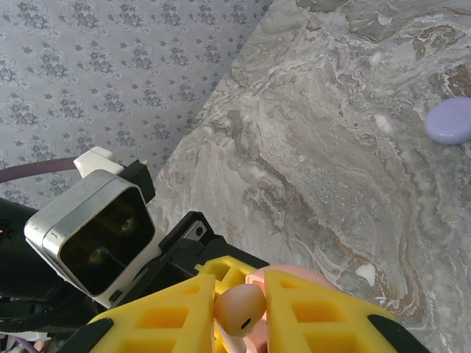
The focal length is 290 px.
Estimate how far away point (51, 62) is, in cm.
55.7
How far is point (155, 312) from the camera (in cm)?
7.1
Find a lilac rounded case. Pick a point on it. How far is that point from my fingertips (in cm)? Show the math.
Where the fingertips would meet: pixel (239, 285), depth ~ 9.3 cm
Lilac rounded case: pixel (450, 120), depth ~ 27.8 cm
Ahead = object depth - fingertip depth = 27.8 - 9.3 = 18.5 cm
Right of the fingertips ~ 20.8 cm
Down from the fingertips ~ -9.1 cm
Distance = sqrt(ahead**2 + right**2 + down**2) = sqrt(18.5**2 + 20.8**2 + (-9.1)**2) = 29.3 cm
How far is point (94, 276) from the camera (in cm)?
12.3
